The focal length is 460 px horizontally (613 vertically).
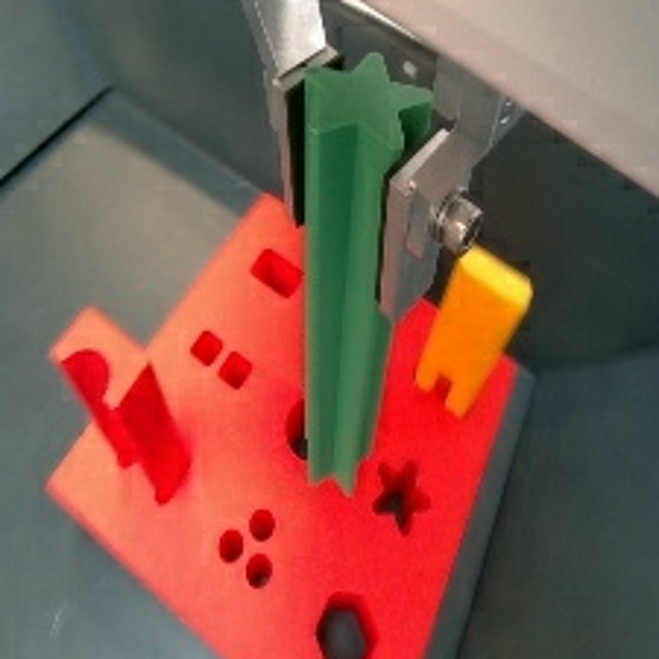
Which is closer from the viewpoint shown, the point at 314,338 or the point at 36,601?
the point at 314,338

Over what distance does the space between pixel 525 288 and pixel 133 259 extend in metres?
0.331

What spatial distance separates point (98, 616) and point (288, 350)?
0.180 m

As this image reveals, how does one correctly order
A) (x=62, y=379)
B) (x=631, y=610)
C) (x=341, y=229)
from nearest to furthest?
(x=341, y=229) < (x=631, y=610) < (x=62, y=379)

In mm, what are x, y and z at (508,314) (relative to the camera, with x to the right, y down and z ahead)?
(95, -6, 242)

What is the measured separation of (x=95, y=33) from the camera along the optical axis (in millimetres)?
478

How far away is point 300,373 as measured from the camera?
1.058 ft

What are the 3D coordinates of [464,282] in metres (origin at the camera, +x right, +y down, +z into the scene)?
(0.073, -0.019, 0.247)

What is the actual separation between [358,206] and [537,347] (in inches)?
11.75

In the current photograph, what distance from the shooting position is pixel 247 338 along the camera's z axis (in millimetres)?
331

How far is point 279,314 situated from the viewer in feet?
1.118

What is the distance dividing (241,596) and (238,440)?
0.235 feet

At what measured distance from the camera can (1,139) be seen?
434mm

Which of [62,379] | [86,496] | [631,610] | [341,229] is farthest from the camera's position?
[62,379]

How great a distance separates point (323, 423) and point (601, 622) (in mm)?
190

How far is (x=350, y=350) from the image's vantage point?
17.3 cm

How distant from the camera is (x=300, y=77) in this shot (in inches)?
5.43

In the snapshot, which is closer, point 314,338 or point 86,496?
point 314,338

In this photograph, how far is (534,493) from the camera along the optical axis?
0.327 meters

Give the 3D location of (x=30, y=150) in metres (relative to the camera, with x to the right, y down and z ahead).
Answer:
(-0.294, -0.132, 0.449)

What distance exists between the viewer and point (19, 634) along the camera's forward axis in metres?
0.288

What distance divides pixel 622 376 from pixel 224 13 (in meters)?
0.390

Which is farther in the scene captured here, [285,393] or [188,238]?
[188,238]
